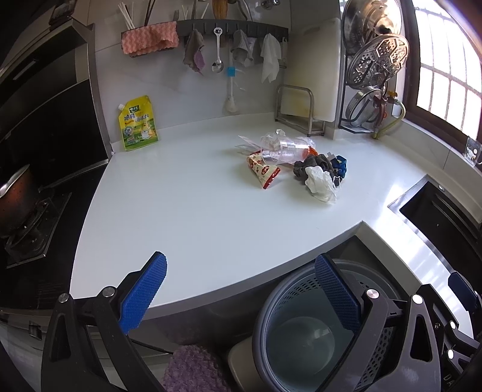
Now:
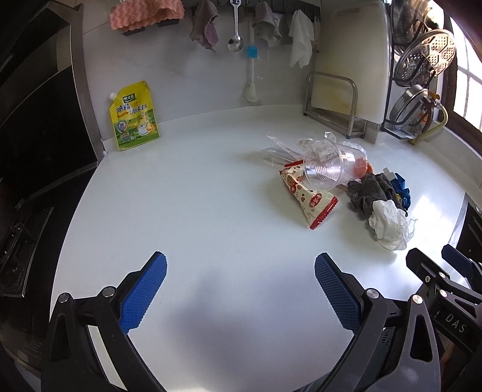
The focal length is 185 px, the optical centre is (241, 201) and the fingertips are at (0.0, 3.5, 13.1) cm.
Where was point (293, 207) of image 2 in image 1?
[253, 178]
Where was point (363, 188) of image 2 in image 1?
[304, 163]
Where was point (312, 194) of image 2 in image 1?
[263, 166]
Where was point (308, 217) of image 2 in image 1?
[261, 181]
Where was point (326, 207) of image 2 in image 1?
[272, 173]
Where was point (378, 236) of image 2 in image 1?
[312, 191]
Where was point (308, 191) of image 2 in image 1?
[261, 165]
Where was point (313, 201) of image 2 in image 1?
[263, 170]
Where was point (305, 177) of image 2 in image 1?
[262, 159]
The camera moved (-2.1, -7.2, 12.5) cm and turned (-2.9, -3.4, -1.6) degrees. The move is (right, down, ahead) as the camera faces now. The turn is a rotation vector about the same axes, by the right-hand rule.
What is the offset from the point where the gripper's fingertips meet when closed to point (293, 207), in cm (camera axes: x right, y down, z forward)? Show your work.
Same point in image 1: (253, 178)
Lens distortion: small
Without the rotation = (253, 178) rotated by (2.9, 3.4, 1.6) degrees = (265, 169)
Disparity in y = 169 - 207 = -38 px
Pixels from centre = 169 - 201 = -32 px
Depth = (focal length * move down - pixels from centre * move ahead) / disparity = (185 * (-7.2) - (-32) * 12.5) / (-38) = (-1332 - (-400)) / (-38) = -932 / (-38) = 24.5 cm
Right of the camera ≈ 7.1 cm
Down from the camera ≈ 0.8 cm
Offset = (right, down, depth) - fingertips = (7.1, 0.8, 24.5) - (0.0, 3.5, 13.1) = (7.1, -2.7, 11.4) cm
Between the fingers? no
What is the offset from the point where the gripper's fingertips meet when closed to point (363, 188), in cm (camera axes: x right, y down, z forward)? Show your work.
Same point in image 1: (304, 163)
Lens distortion: too large to triangulate
Depth ≈ 22.0 cm
Right of the camera ≈ 17.3 cm
Down from the camera ≈ -2.0 cm
Offset = (right, down, depth) - fingertips = (17.3, -2.0, 22.0) - (0.0, 3.5, 13.1) = (17.3, -5.5, 8.9) cm
Between the fingers? no
